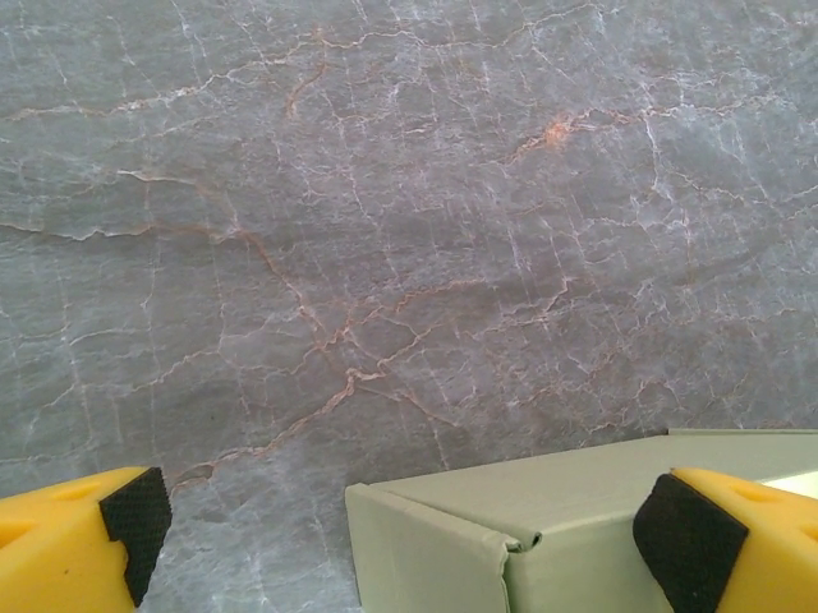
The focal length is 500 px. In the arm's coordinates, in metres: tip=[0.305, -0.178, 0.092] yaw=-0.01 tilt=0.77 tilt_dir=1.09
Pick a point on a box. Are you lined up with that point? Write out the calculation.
Box: pixel (527, 535)
Going straight down, the gripper lands at: (312, 460)
Error right in the picture: about 0.019 m
Error up in the picture: about -0.007 m
Picture right, in the arm's axes = (cos(yaw), sin(yaw)) = (cos(-0.01), sin(-0.01)) = (1.000, -0.010)
Picture up, in the arm's axes = (-sin(yaw), cos(yaw)) = (0.010, 1.000)
Move = error right * picture right + error up * picture up = 0.019 * (1.000, -0.010) + (-0.007) * (0.010, 1.000) = (0.019, -0.007) m
Goal = tip + move = (0.305, -0.178) + (0.019, -0.007) = (0.324, -0.185) m
Distance to move = sqrt(0.019^2 + (-0.007)^2) = 0.02025 m
Lined up (within 0.02 m)? 0.02025 >= 0.02, so no
